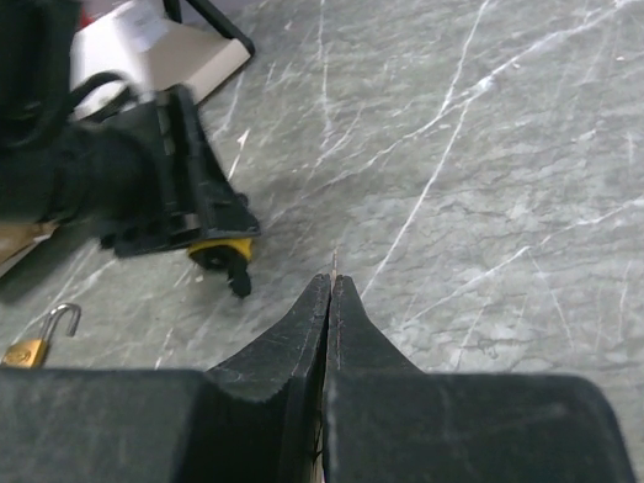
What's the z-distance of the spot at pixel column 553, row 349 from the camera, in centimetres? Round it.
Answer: 25 cm
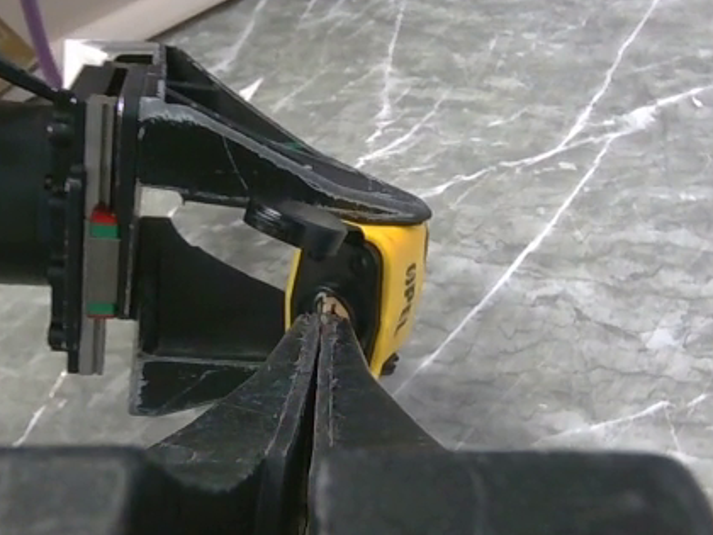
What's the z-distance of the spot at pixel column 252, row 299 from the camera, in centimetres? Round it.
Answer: 22 cm
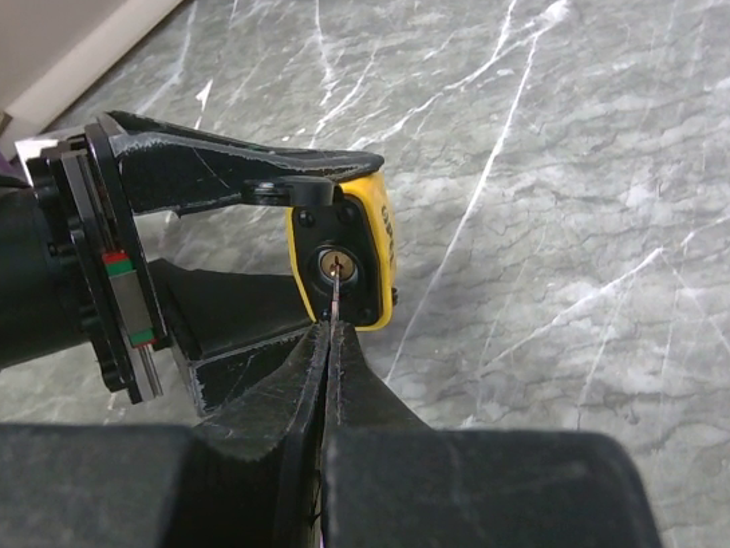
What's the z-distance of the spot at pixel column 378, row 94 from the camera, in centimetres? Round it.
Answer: 32 cm
